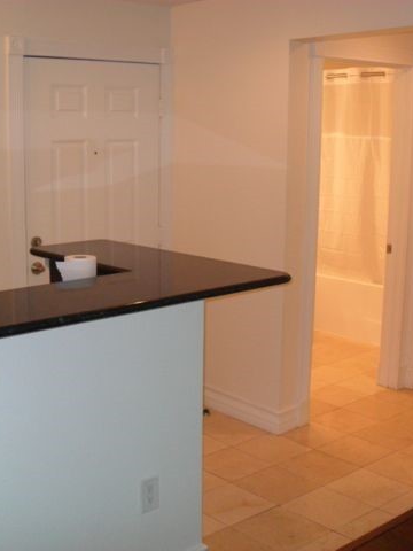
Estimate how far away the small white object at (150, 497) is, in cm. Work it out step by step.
Edge pixels: (150, 477), (150, 512)
Actual span ≈ 11.9 cm
Apparent span = 512 - 477 = 35 px
Focal length ≈ 740 px
Depth = focal length · actual span / apparent span = 740 · 11.9 / 35 = 251.6 cm
